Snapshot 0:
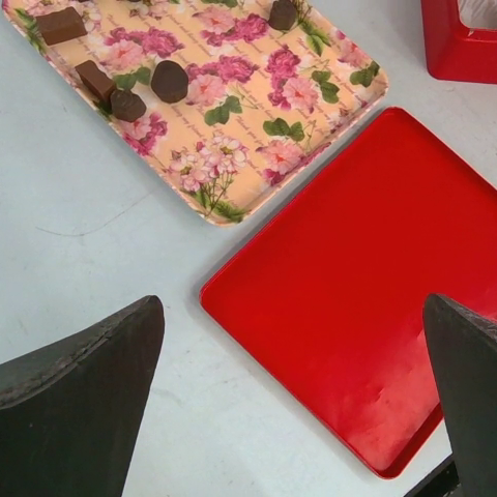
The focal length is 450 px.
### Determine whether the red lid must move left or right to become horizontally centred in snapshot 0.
left

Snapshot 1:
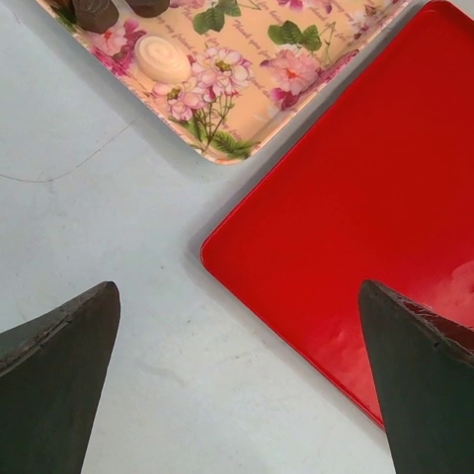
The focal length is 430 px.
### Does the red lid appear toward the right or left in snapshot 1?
right

